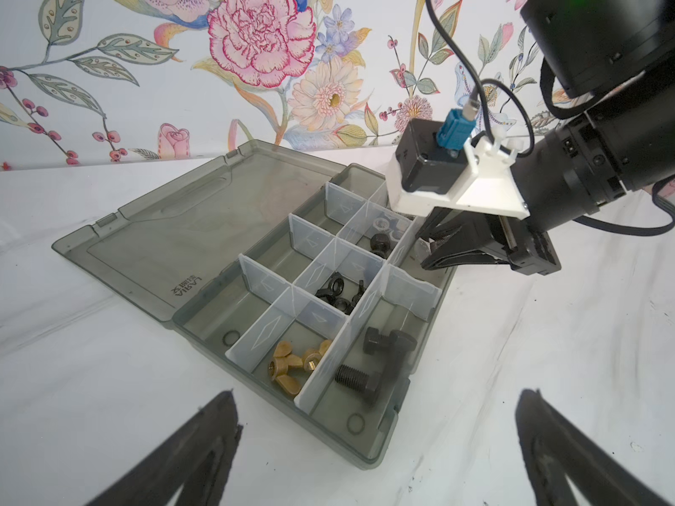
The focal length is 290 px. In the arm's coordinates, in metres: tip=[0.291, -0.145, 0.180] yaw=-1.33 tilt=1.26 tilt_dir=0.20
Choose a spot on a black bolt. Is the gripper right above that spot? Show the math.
Black bolt: pixel (352, 378)
Spot straight below the gripper: (347, 490)
Offset right in the image: about -0.001 m
Offset up in the image: about 0.070 m
Image right, in the arm's axes = (cos(yaw), sin(yaw)) = (cos(-1.33), sin(-1.33)) = (0.238, -0.971)
Image up, in the arm's axes = (-sin(yaw), cos(yaw)) = (0.971, 0.238)
Move = offset right * image right + offset up * image up = -0.001 * (0.238, -0.971) + 0.070 * (0.971, 0.238) = (0.068, 0.018) m
Goal = tip + move = (0.291, -0.145) + (0.068, 0.018) = (0.359, -0.127) m
Distance to move = sqrt(0.068^2 + 0.018^2) = 0.070 m
Lined up (within 0.02 m)? 0.070 >= 0.02, so no
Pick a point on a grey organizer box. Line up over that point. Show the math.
Grey organizer box: pixel (222, 250)
Spot straight below the gripper: (347, 490)
Offset right in the image: about -0.166 m
Offset up in the image: about 0.211 m
Image right, in the arm's axes = (cos(yaw), sin(yaw)) = (cos(-1.33), sin(-1.33)) = (0.238, -0.971)
Image up, in the arm's axes = (-sin(yaw), cos(yaw)) = (0.971, 0.238)
Move = offset right * image right + offset up * image up = -0.166 * (0.238, -0.971) + 0.211 * (0.971, 0.238) = (0.165, 0.211) m
Goal = tip + move = (0.291, -0.145) + (0.165, 0.211) = (0.456, 0.066) m
Distance to move = sqrt(0.165^2 + 0.211^2) = 0.268 m
Lined up before moving (within 0.02 m)? 0.268 >= 0.02, so no
